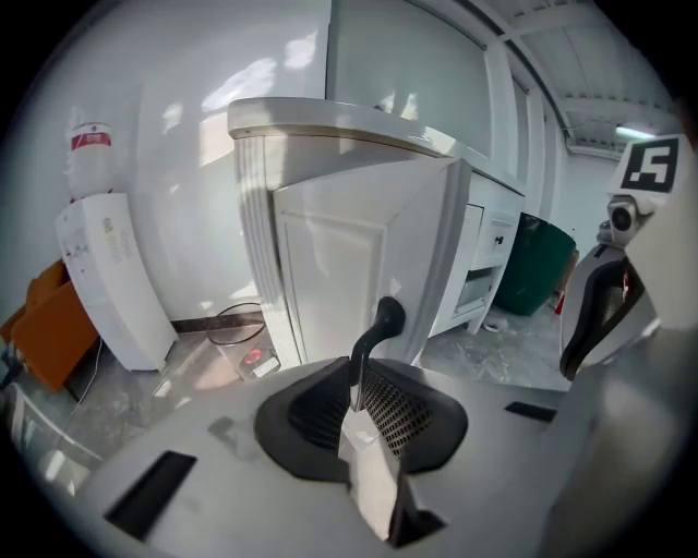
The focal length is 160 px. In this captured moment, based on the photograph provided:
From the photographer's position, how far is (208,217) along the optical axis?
56.3 cm

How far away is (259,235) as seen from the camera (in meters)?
0.264

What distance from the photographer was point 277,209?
24.4cm

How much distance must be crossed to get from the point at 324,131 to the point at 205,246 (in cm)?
74.5

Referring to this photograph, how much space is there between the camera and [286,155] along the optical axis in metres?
0.223

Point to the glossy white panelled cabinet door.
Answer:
(339, 274)

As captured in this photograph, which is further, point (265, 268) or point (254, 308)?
point (254, 308)

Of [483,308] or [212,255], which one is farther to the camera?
[483,308]

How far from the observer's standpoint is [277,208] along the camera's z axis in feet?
0.804

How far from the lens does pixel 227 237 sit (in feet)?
2.053

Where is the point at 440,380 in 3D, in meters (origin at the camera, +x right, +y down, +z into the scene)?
(0.042, 0.048, 0.065)

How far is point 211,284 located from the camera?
68.3 centimetres

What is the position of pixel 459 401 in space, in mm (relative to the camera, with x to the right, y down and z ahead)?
(42, 48, 48)

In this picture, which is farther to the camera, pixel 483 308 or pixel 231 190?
pixel 483 308

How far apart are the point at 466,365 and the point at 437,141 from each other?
85.5 cm

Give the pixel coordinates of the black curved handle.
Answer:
[378,328]

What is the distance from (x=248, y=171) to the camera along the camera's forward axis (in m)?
0.213

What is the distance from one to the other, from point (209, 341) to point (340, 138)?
1060 millimetres

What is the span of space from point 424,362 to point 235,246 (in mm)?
1012
